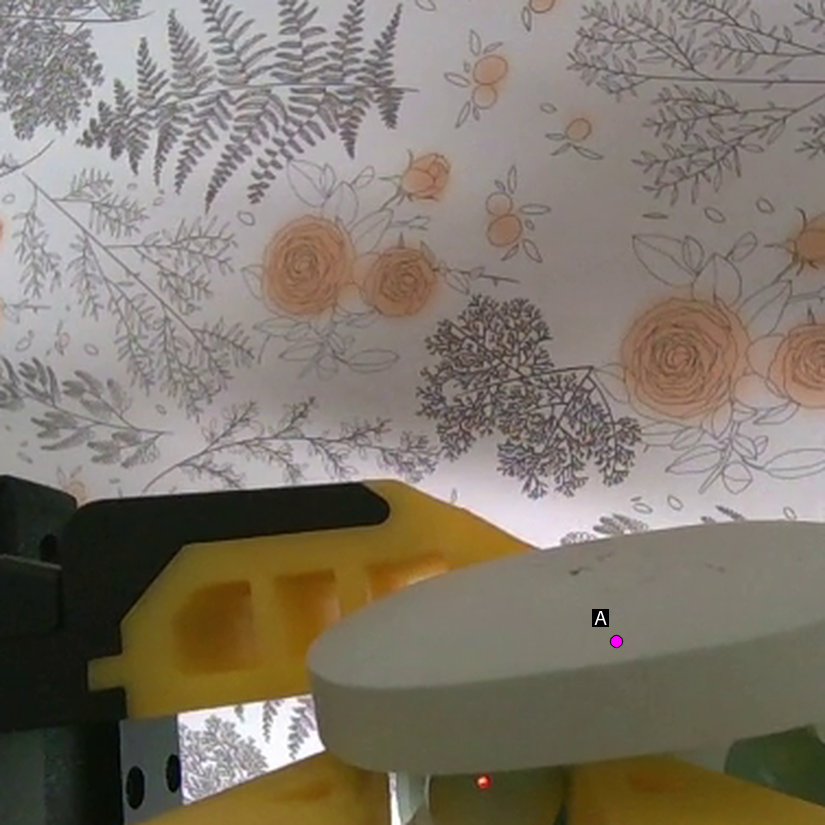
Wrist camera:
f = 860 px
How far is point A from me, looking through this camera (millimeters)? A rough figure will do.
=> 74 mm
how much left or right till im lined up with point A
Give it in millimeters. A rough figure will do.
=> right: 12 mm
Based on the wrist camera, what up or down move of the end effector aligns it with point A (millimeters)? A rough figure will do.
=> up: 26 mm
